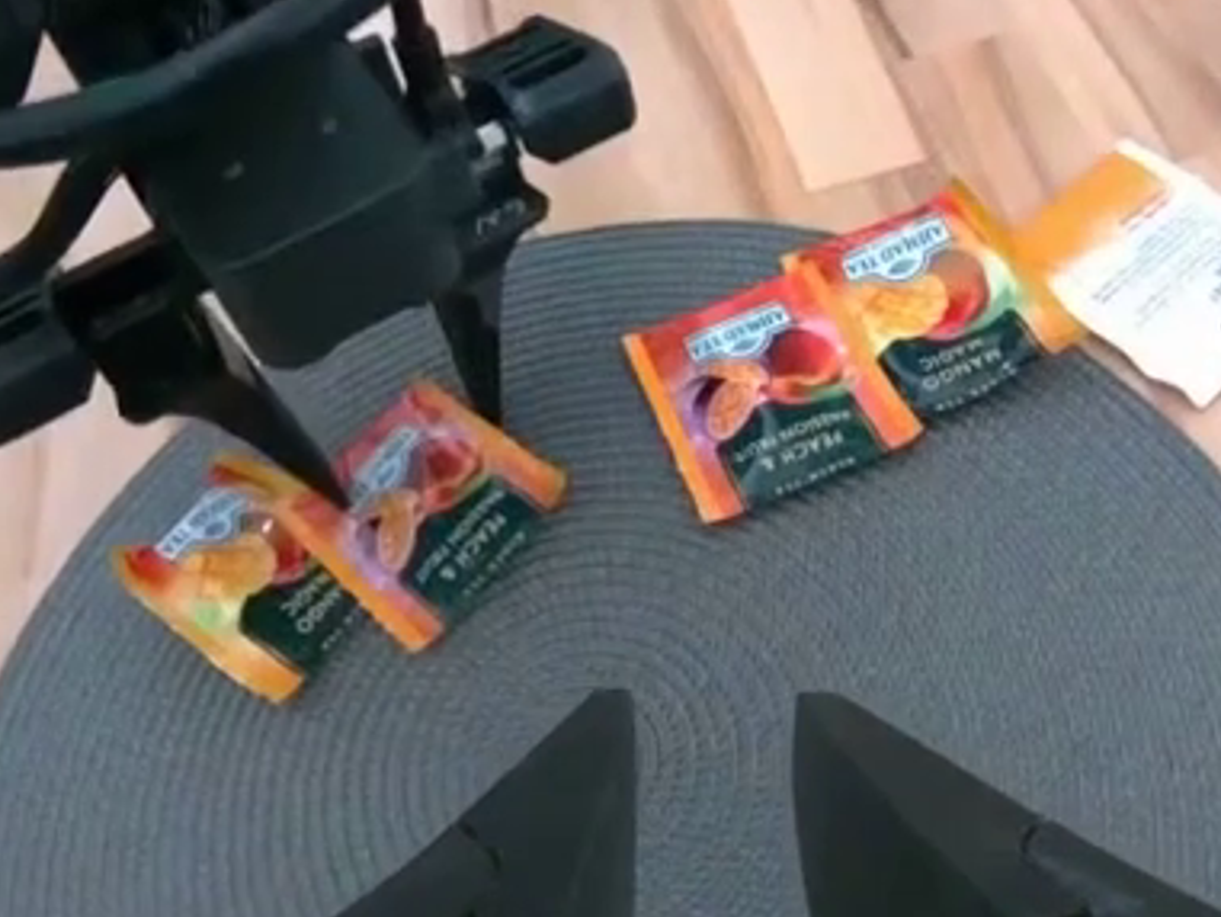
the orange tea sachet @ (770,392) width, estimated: 2.5 in
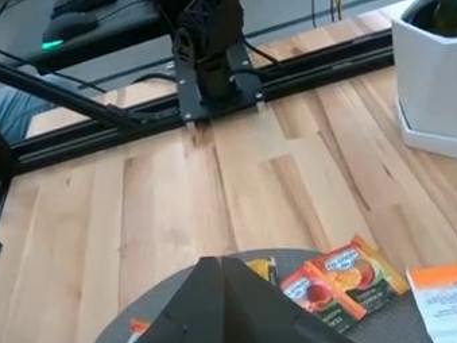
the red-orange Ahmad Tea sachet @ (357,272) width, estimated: 2.6 in
